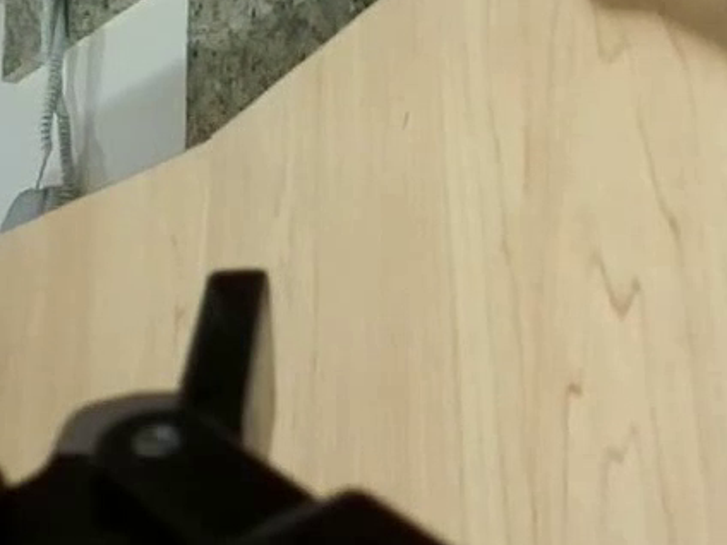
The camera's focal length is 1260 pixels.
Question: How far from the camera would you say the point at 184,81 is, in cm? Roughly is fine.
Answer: Its depth is about 119 cm.

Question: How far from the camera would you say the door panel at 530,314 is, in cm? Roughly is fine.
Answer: Its depth is about 35 cm.

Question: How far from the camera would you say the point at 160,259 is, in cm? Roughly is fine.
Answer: Its depth is about 53 cm.

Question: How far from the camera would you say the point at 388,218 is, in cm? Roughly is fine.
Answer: Its depth is about 41 cm.

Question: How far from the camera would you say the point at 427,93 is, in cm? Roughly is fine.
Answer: Its depth is about 40 cm.

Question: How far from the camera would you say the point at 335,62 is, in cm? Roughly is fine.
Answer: Its depth is about 44 cm.

